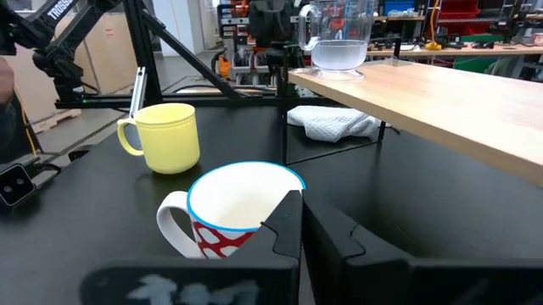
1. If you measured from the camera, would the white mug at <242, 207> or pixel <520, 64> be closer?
The white mug at <242, 207>.
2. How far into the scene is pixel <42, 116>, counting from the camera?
2521 millimetres.
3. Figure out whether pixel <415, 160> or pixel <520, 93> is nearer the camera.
Pixel <520, 93>.
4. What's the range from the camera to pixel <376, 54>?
2005 millimetres.
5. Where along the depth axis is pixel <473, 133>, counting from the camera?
174 millimetres.
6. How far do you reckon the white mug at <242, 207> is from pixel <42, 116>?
3148 millimetres.
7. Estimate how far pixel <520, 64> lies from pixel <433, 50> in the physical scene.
898 millimetres.
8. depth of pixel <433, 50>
1947 millimetres.
